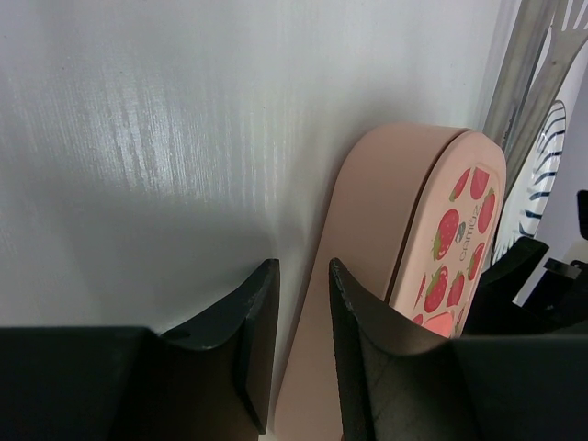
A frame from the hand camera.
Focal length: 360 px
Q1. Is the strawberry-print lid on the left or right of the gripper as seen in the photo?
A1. Right

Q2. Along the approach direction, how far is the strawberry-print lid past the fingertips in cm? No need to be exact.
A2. 2 centimeters

